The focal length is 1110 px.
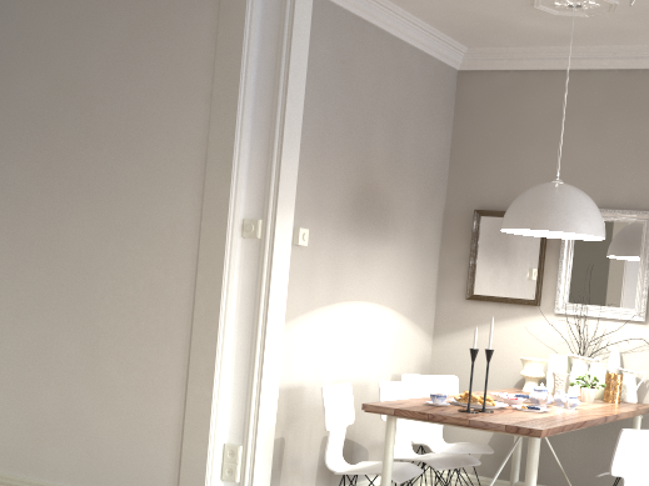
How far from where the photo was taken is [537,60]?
6.69 metres

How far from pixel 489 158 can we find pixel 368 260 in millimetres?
1210

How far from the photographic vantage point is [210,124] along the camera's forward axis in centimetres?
510

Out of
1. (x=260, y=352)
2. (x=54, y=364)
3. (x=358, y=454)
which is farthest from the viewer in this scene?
(x=358, y=454)

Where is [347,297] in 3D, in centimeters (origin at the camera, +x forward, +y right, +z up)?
(597, 12, -30)

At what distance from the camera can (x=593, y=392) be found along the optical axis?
5.96 meters

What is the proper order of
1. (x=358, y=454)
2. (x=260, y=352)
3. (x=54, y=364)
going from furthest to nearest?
1. (x=358, y=454)
2. (x=54, y=364)
3. (x=260, y=352)

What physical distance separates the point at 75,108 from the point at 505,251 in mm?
2690

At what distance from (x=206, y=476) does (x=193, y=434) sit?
20cm

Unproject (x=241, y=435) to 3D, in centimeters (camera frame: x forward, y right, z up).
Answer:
(506, -38, -88)

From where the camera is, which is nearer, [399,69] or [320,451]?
[320,451]

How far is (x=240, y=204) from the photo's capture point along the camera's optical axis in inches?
200

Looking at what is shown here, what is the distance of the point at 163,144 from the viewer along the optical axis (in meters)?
5.24

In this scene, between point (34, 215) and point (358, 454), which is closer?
point (34, 215)

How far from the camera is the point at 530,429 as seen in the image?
4.50 meters

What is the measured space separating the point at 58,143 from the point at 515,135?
2.74 meters

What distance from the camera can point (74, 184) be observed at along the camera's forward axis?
551cm

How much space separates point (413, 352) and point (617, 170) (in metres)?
1.62

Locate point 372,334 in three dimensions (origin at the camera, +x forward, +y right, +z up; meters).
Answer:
(6.24, 0.27, -0.52)

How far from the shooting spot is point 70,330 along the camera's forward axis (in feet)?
17.9

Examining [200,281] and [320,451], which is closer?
[200,281]

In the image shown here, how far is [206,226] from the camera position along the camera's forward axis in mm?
5074

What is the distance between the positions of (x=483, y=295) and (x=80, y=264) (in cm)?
254
